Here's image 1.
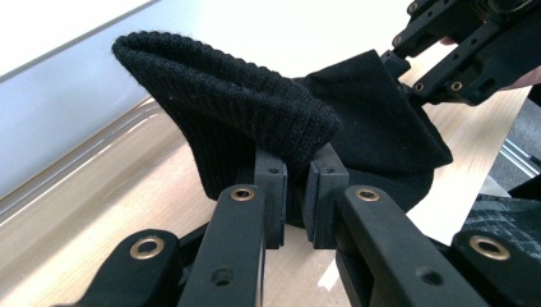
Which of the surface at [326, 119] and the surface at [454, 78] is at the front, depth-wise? surface at [326, 119]
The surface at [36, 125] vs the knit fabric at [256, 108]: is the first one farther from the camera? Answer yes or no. Yes.
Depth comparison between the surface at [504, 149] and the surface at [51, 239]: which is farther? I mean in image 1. surface at [504, 149]
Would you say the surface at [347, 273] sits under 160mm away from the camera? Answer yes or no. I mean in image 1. Yes.
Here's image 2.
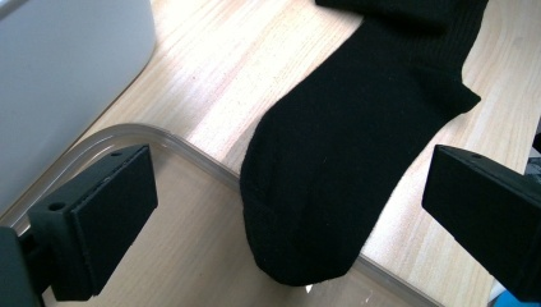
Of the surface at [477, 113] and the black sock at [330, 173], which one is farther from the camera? surface at [477, 113]
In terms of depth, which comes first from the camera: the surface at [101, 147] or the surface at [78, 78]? surface at [78, 78]
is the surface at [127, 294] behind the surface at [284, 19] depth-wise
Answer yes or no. No.
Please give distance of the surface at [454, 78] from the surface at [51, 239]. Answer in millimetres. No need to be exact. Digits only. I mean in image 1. 237
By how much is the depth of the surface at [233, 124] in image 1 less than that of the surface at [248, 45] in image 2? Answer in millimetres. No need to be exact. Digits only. 78
